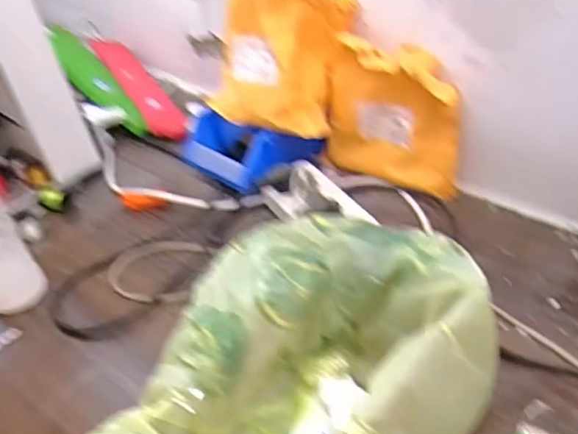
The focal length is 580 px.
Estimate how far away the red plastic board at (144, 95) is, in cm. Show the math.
Opposite edges: (95, 38), (180, 139)
Physical size ≈ 21.6 cm
Apparent size = √((180 - 95)² + (139 - 38)²) = 132 px
Distance from the camera = focal length · physical size / apparent size = 580 · 21.6 / 132 = 94.9 cm
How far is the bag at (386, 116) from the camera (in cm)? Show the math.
Opposite edges: (405, 44), (405, 187)
Physical size ≈ 16.9 cm
Apparent size = 187 - 44 = 143 px
Distance from the camera = focal length · physical size / apparent size = 580 · 16.9 / 143 = 68.5 cm
